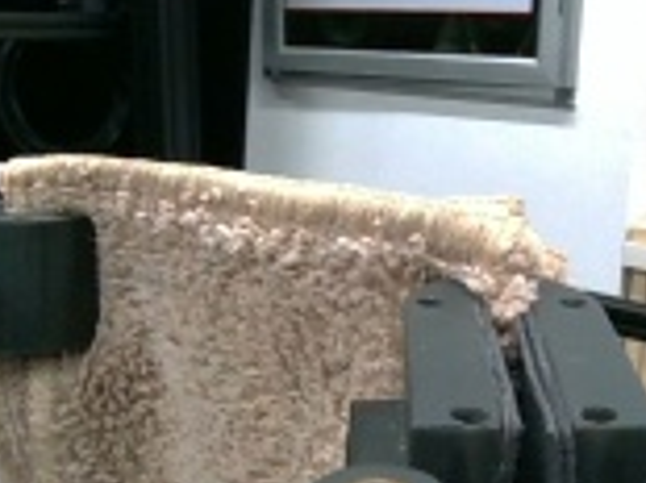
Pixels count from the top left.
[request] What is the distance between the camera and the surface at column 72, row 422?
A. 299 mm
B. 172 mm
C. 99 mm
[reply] B
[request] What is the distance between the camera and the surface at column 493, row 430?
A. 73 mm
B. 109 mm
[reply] A
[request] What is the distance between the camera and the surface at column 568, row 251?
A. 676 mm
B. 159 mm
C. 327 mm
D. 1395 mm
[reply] D
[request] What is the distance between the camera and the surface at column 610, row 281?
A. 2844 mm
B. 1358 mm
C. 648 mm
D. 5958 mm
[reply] B
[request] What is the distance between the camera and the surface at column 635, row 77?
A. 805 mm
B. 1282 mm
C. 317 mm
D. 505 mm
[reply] B
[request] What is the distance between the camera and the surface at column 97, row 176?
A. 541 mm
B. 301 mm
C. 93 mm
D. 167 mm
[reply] D
